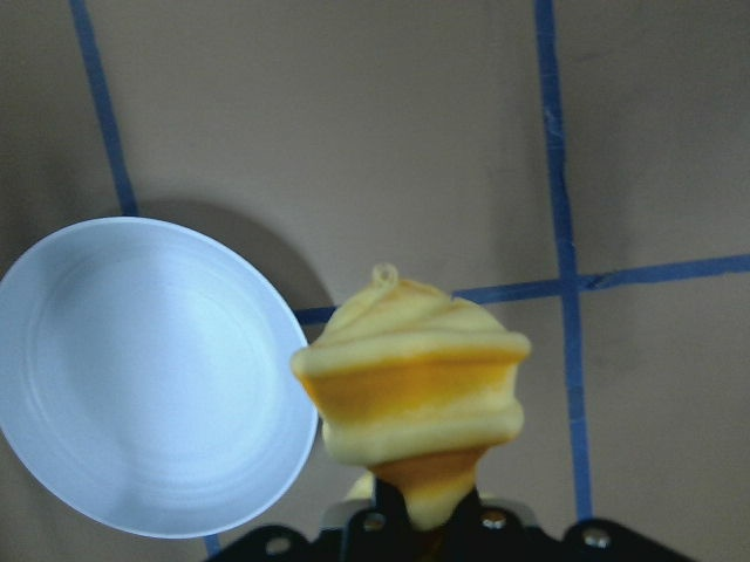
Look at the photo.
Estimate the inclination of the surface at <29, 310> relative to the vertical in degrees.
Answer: 43°
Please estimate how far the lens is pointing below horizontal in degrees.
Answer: 75°
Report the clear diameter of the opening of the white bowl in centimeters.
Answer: 19.3 cm
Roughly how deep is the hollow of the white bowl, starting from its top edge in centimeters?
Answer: 2.7 cm
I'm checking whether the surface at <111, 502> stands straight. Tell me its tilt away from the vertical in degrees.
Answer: 41°
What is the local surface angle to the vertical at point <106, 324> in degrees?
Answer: 89°
